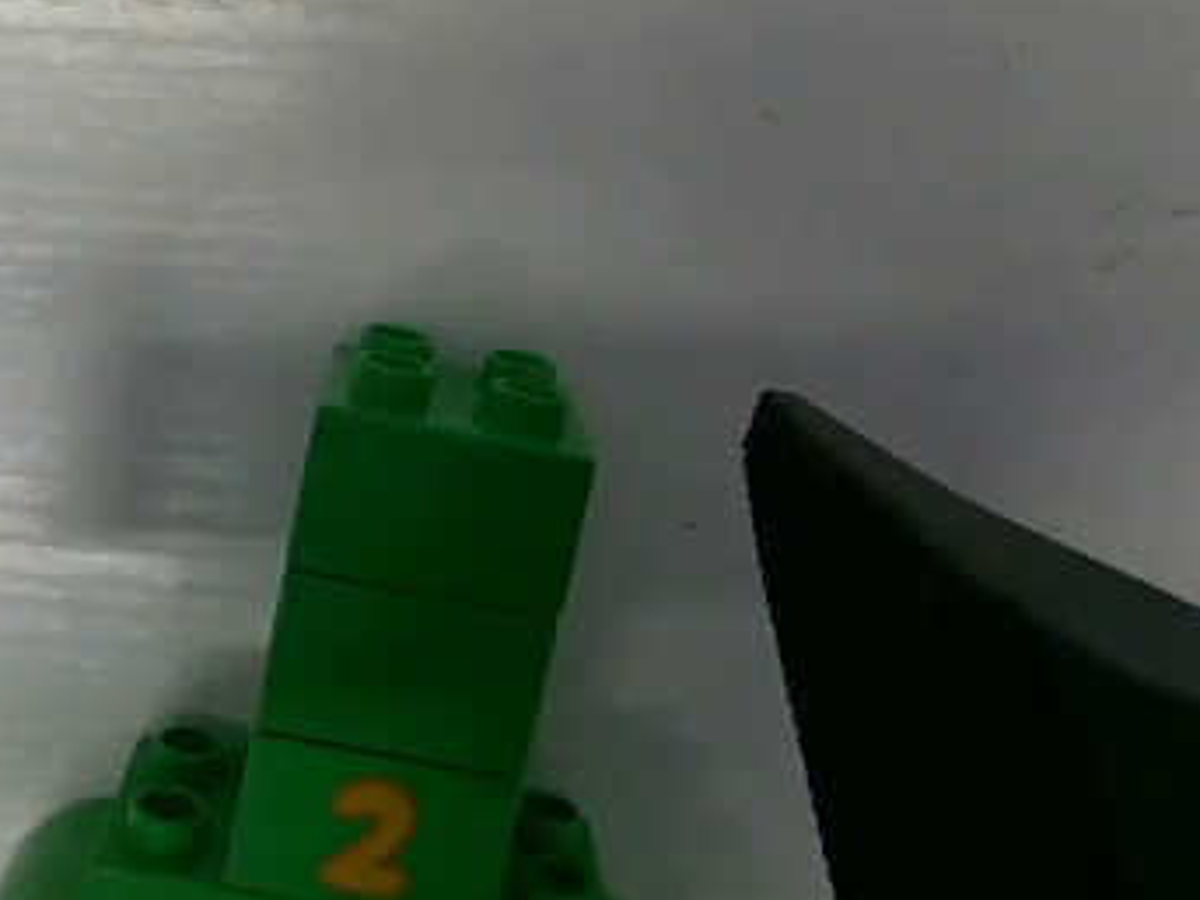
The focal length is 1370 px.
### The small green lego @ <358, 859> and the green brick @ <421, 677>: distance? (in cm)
2.3 cm

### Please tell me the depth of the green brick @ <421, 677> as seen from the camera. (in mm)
149 mm

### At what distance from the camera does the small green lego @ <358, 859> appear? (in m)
0.153 m

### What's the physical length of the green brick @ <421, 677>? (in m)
0.030 m

